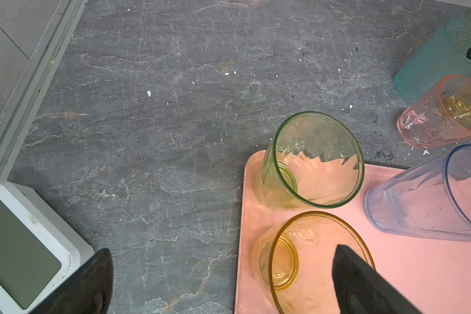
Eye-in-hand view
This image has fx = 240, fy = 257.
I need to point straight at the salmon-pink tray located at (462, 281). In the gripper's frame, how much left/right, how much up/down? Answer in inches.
12.4 in to the right, 9.0 in down

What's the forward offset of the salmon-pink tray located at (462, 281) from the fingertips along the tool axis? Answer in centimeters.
13.5 cm

